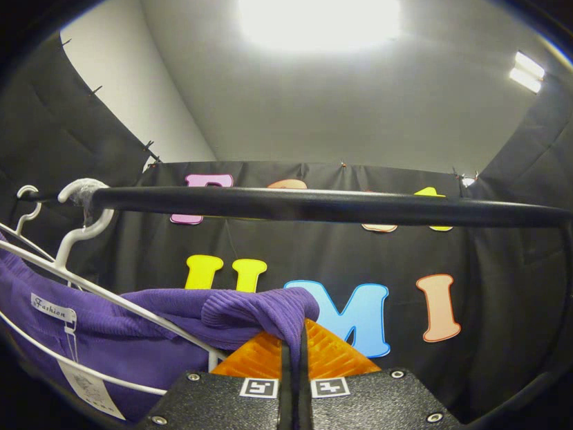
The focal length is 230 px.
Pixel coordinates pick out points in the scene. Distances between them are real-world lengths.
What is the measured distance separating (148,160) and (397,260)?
4.937 ft

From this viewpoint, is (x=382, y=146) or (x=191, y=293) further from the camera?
(x=382, y=146)

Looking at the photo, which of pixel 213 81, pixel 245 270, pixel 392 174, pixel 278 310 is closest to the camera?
pixel 278 310

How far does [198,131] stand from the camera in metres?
2.325

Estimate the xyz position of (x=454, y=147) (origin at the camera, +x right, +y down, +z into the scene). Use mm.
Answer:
(2030, -944, 1999)

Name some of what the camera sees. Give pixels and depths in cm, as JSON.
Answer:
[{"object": "rail", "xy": [327, 205], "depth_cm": 10.5}]

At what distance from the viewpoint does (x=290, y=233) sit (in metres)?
0.819

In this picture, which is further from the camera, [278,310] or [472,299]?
[472,299]

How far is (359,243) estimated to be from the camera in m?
0.761

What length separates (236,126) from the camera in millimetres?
2282

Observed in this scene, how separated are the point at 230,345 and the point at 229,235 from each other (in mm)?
741

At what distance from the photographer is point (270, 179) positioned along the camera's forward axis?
102.8 cm

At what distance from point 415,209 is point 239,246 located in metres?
0.752

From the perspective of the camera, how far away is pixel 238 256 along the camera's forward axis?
769 mm

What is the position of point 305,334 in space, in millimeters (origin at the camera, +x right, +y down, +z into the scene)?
(10, 78, 111)

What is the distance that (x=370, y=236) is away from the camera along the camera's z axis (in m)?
0.778

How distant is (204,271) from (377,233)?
0.659 metres

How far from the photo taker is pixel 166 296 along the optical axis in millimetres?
136
